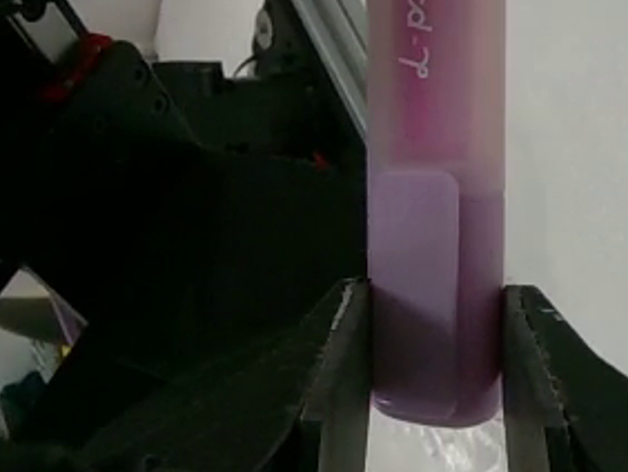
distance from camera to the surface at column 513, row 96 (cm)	43
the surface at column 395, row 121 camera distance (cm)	14
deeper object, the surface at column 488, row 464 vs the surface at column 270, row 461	surface at column 488, row 464
